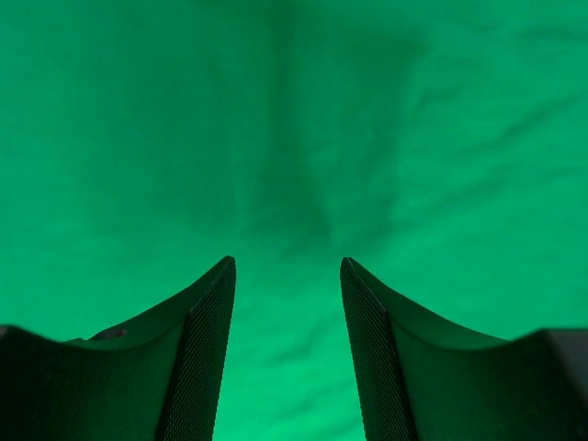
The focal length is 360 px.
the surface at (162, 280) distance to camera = 17 centimeters.
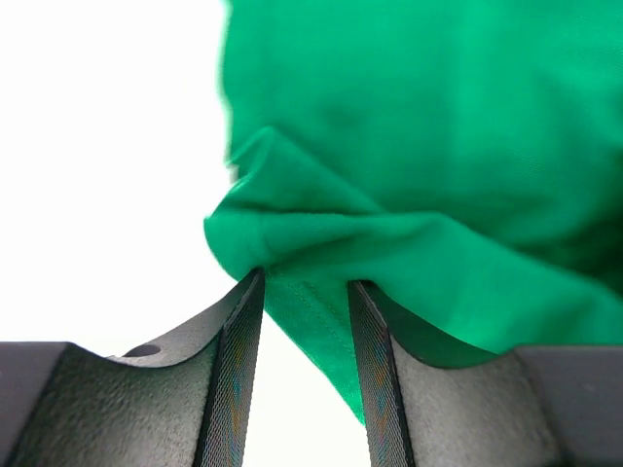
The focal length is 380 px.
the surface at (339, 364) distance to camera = 14 centimeters.
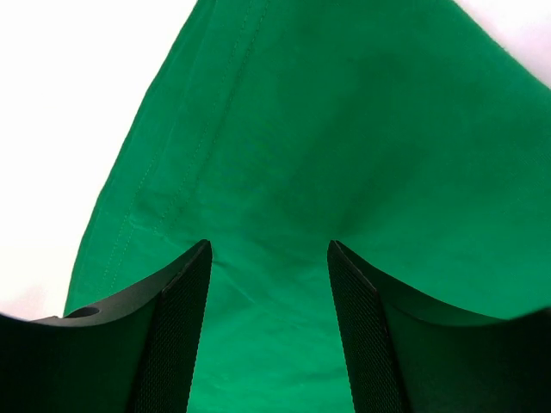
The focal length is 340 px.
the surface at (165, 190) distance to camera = 17 centimeters.
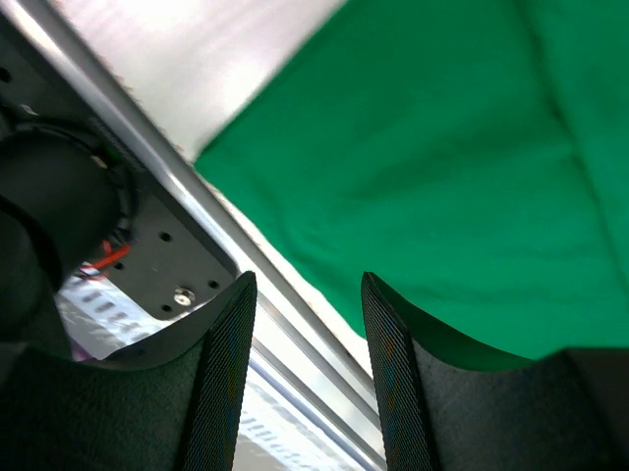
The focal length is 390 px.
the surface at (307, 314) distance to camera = 26 centimeters.
